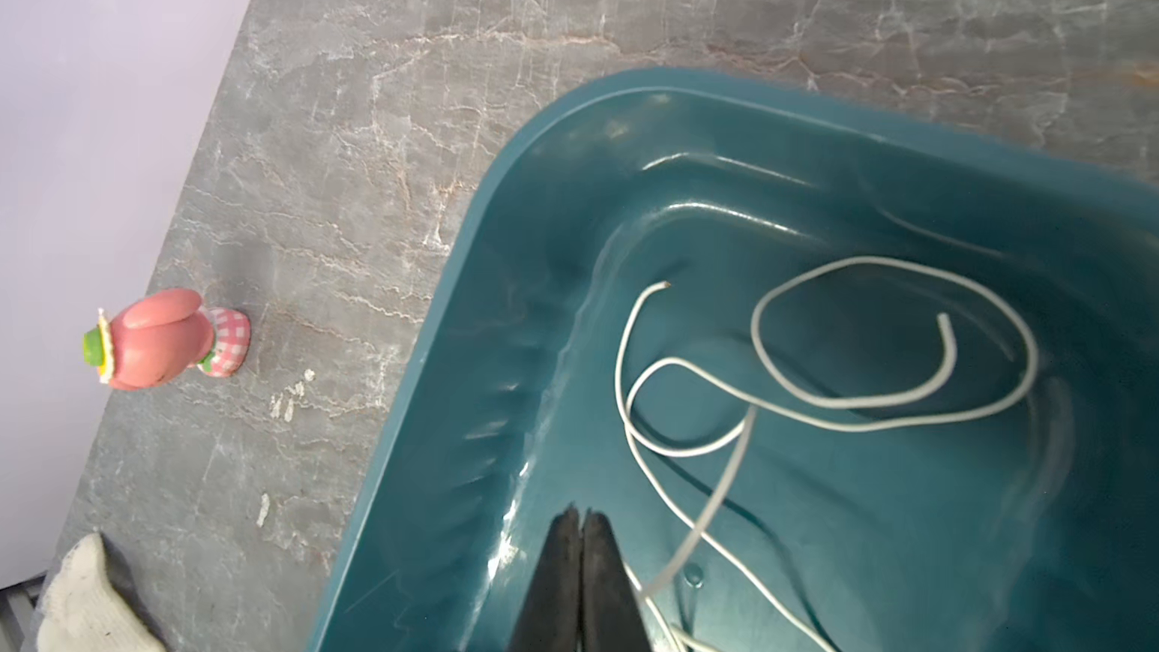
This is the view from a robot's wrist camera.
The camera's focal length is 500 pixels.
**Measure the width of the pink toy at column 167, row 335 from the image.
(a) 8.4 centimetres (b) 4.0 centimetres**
b

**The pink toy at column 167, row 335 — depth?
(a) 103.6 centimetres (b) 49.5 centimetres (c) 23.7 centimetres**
c

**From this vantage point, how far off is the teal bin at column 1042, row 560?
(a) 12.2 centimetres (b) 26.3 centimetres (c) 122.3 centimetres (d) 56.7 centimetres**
a

